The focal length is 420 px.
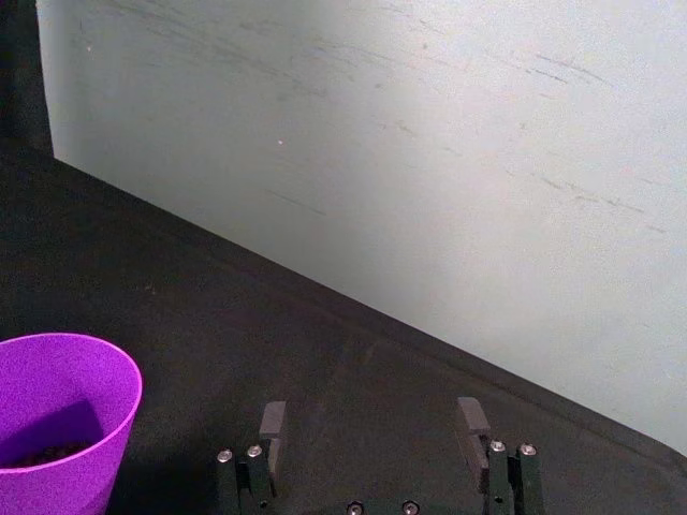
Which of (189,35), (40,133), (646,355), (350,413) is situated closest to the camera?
(350,413)

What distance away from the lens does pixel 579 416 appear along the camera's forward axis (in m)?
0.356

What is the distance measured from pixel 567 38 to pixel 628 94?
4.20 inches

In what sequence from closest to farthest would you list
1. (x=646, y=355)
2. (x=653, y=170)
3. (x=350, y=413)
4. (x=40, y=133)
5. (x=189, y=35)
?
(x=350, y=413) < (x=653, y=170) < (x=646, y=355) < (x=189, y=35) < (x=40, y=133)

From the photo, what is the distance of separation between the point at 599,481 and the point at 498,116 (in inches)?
18.14

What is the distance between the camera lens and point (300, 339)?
0.348 m

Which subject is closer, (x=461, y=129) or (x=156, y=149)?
(x=461, y=129)

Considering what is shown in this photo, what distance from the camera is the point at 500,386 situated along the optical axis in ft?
1.223

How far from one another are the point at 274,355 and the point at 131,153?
0.665 m

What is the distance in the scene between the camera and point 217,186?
0.776m

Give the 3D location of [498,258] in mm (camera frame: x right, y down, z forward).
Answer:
(244, 0, 661)

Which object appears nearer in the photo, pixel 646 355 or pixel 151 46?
pixel 646 355

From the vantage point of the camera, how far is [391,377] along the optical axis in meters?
0.342

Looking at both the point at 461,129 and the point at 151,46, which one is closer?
the point at 461,129

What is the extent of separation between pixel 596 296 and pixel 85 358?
26.49 inches

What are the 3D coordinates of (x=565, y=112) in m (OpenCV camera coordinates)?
(0.298, -0.196, 0.563)

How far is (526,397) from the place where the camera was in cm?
36.8

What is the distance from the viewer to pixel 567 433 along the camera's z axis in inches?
13.41

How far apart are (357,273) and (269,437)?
24.00 inches

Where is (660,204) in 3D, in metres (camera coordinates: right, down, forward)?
(0.430, -0.073, 0.566)

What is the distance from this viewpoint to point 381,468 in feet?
0.884

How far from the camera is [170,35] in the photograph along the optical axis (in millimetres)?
702

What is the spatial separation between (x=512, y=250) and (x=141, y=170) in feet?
2.278
